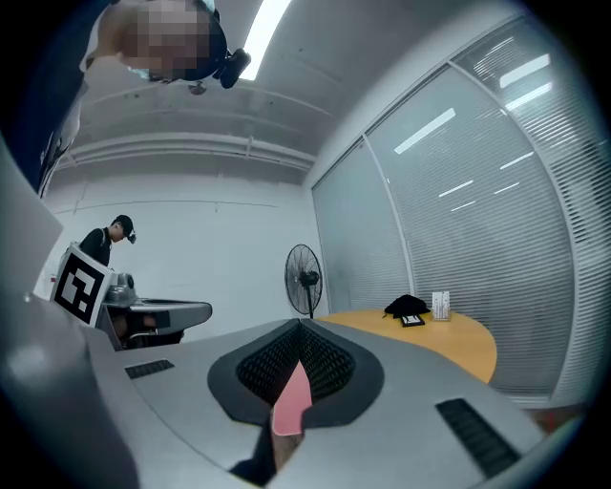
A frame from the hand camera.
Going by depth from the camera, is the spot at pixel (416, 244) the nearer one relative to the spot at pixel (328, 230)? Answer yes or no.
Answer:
Yes.
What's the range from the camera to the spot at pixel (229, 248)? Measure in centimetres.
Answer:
156
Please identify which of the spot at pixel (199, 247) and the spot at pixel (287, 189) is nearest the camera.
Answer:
spot at pixel (199, 247)
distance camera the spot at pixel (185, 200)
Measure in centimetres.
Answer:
144
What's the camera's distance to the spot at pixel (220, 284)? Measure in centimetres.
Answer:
142
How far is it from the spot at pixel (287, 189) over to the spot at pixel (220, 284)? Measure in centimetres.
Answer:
163
